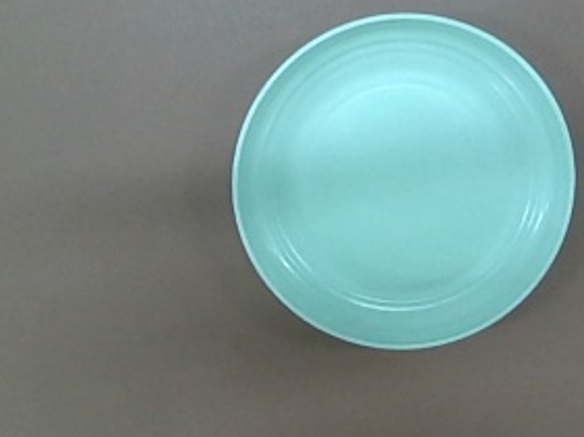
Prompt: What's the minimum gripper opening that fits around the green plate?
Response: 19.6 centimeters

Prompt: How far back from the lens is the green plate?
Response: 48.2 centimeters

